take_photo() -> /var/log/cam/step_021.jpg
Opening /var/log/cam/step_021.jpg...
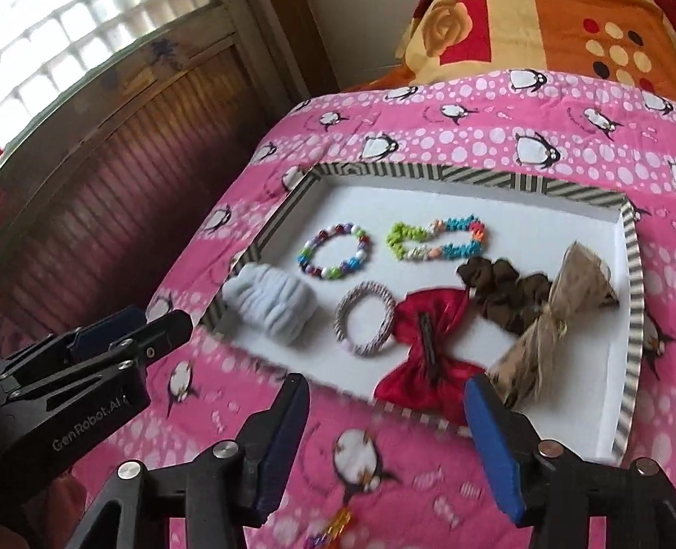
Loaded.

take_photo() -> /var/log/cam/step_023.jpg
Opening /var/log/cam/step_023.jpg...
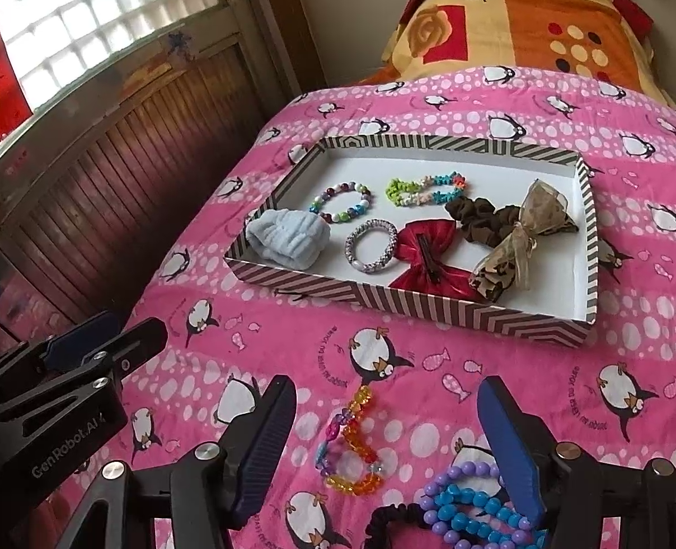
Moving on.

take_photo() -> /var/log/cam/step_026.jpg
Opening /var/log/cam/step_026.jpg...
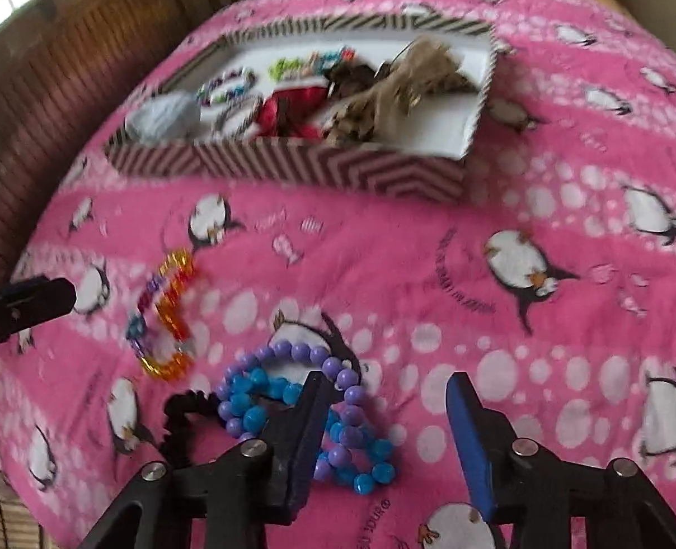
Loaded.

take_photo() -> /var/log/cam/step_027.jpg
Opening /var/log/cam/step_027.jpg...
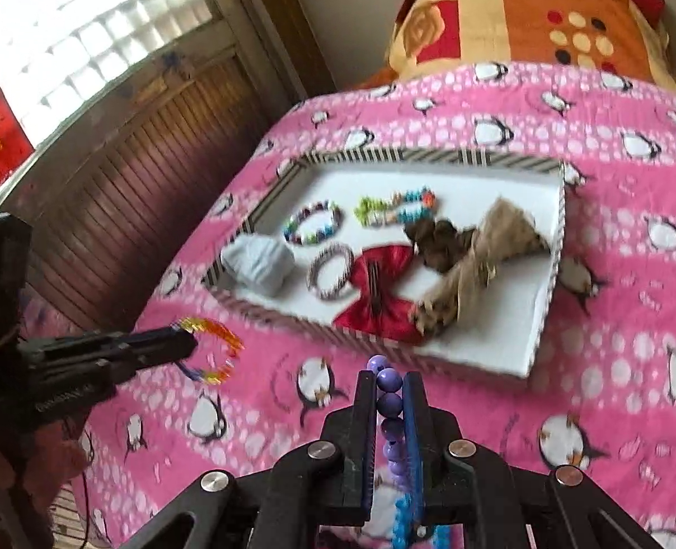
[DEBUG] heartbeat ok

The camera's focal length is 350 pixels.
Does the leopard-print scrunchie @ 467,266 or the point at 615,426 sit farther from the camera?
leopard-print scrunchie @ 467,266
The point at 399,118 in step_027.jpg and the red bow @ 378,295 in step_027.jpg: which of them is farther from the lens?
point at 399,118 in step_027.jpg
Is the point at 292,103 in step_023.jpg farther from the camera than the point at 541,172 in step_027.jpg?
Yes
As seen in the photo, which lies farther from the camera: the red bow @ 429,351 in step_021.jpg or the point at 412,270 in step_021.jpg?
point at 412,270 in step_021.jpg
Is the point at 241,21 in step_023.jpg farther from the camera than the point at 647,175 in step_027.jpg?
Yes
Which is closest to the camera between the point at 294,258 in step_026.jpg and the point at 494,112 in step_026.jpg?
point at 294,258 in step_026.jpg
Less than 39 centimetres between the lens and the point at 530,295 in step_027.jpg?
Yes
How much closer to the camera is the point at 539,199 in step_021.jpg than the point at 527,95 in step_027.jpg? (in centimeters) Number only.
10.1
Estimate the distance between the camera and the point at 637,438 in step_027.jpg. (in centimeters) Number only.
13.9
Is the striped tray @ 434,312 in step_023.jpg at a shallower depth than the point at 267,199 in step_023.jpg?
Yes
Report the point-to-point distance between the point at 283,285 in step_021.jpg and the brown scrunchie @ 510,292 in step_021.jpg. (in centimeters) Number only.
17.1
